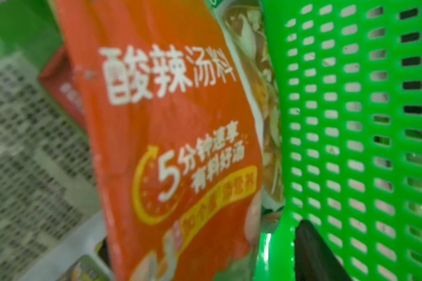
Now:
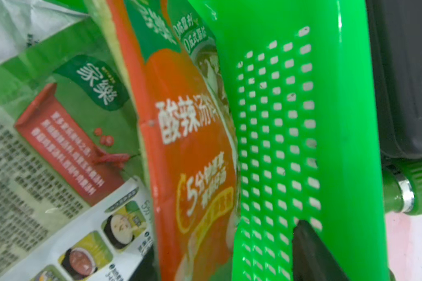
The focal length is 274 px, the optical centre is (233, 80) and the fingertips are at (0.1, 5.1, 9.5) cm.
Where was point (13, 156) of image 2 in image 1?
[38, 118]
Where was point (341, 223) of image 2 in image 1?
out of view
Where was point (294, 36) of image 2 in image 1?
out of view
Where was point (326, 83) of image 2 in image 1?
out of view
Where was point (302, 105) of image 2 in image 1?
[398, 63]
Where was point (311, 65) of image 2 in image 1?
[417, 10]
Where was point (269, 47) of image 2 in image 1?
out of view
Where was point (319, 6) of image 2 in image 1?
out of view
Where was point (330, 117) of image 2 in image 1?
out of view
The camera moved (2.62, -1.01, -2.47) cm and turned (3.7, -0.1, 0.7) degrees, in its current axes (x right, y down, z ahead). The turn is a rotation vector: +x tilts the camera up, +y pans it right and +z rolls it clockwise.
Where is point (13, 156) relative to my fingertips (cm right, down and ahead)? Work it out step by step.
Match in image 1: (38, 118)
Lens distortion: small
With the camera's turn undone = (38, 118) rotated by (-3.7, 0.1, -0.7) degrees = (37, 139)
Disparity in x = 37 − 13 = 24 px
Pixels from centre = 37 − 233 = -196 px
Depth = (focal length × move right − pixels from centre × move ahead) ÷ disparity = (274 × 2.62 − (-196) × (-2.47)) ÷ 24 = (717.88 − 484.12) ÷ 24 = 233.76 ÷ 24 = 9.7 cm
Right of the camera ≈ -7.9 cm
Down from the camera ≈ 2.5 cm
Offset = (right, down, depth) − fingertips = (-7.9, 2.5, 9.7) − (0.1, 5.1, 9.5) = (-8.0, -2.6, 0.2) cm
Between the fingers? no
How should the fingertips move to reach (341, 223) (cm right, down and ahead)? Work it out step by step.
Match in image 1: out of view, so can't triangulate
Depth ≈ 10.1 cm
Right of the camera ≈ 4.0 cm
Down from the camera ≈ 4.9 cm
Offset = (right, down, depth) − fingertips = (4.0, 4.9, 10.1) − (0.1, 5.1, 9.5) = (3.9, -0.2, 0.6) cm
Between the fingers? maybe
